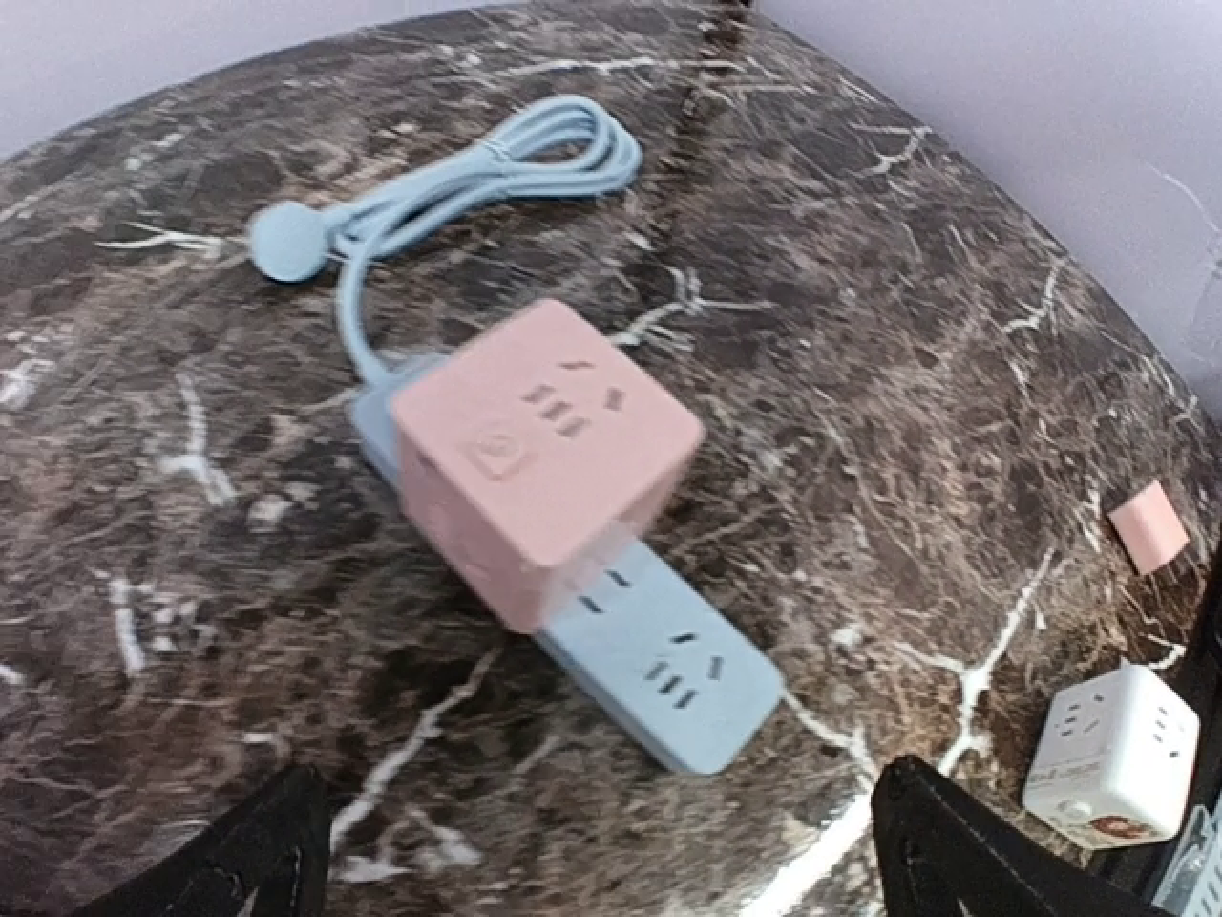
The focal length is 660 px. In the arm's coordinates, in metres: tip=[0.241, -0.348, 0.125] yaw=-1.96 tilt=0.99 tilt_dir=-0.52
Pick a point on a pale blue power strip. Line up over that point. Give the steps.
Pale blue power strip: at (646, 648)
Spot straight below the gripper: (540, 818)
Error right in the picture ≈ 0.029 m
Error up in the picture ≈ 0.052 m
Picture right, in the arm's axes = (cos(yaw), sin(yaw)) = (cos(-1.96), sin(-1.96)) = (-0.379, -0.925)
Picture up, in the arm's axes = (-sin(yaw), cos(yaw)) = (0.925, -0.379)
Move = error right * picture right + error up * picture up = 0.029 * (-0.379, -0.925) + 0.052 * (0.925, -0.379) = (0.037, -0.047) m
Goal = tip + move = (0.241, -0.348) + (0.037, -0.047) = (0.278, -0.395) m
Length of the move = sqrt(0.037^2 + (-0.047)^2) = 0.060 m
Lined up before the move (within 0.02 m)? 0.060 >= 0.02, so no
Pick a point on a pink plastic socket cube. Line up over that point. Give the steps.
Pink plastic socket cube: at (545, 449)
Spot straight below the gripper: (540, 818)
Error right in the picture ≈ -0.010 m
Error up in the picture ≈ 0.081 m
Picture right, in the arm's axes = (cos(yaw), sin(yaw)) = (cos(-1.96), sin(-1.96)) = (-0.379, -0.925)
Picture up, in the arm's axes = (-sin(yaw), cos(yaw)) = (0.925, -0.379)
Move = error right * picture right + error up * picture up = -0.010 * (-0.379, -0.925) + 0.081 * (0.925, -0.379) = (0.079, -0.021) m
Goal = tip + move = (0.241, -0.348) + (0.079, -0.021) = (0.320, -0.369) m
Length of the move = sqrt(0.079^2 + (-0.021)^2) = 0.082 m
Lined up before the move (within 0.02 m)? 0.082 >= 0.02, so no
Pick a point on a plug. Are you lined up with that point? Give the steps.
Plug: at (1110, 778)
Spot straight below the gripper: (540, 818)
Error right in the picture ≈ 0.199 m
Error up in the picture ≈ -0.013 m (measured in the arm's xy plane; from this camera angle, the point appears above the landing spot)
Picture right, in the arm's axes = (cos(yaw), sin(yaw)) = (cos(-1.96), sin(-1.96)) = (-0.379, -0.925)
Picture up, in the arm's axes = (-sin(yaw), cos(yaw)) = (0.925, -0.379)
Move = error right * picture right + error up * picture up = 0.199 * (-0.379, -0.925) + (-0.013) * (0.925, -0.379) = (-0.087, -0.179) m
Goal = tip + move = (0.241, -0.348) + (-0.087, -0.179) = (0.154, -0.527) m
Length of the move = sqrt((-0.087)^2 + (-0.179)^2) = 0.199 m
Lined up (within 0.02 m)? 0.199 >= 0.02, so no
